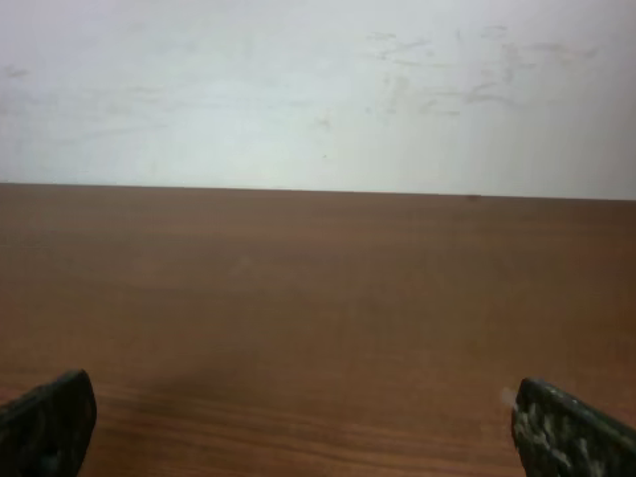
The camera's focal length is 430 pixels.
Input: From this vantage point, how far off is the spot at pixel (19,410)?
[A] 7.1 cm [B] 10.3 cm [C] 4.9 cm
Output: [A]
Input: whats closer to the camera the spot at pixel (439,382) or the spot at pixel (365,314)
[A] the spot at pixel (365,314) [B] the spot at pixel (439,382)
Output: [B]
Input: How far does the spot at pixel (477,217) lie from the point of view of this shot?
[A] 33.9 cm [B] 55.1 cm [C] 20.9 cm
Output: [B]
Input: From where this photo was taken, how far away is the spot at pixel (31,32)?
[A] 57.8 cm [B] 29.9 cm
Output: [A]
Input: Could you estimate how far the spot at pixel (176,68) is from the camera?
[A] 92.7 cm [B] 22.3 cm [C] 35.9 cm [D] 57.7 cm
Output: [D]
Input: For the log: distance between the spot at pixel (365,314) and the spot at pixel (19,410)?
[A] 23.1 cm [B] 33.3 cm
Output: [B]
